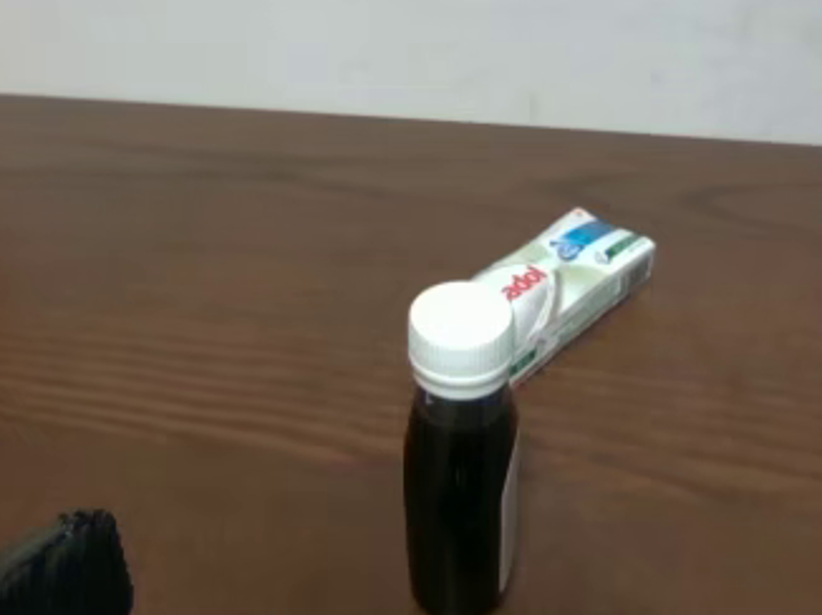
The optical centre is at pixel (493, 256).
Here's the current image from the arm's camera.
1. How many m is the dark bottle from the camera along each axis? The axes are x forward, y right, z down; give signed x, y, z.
(0.234, -0.008, 0.045)
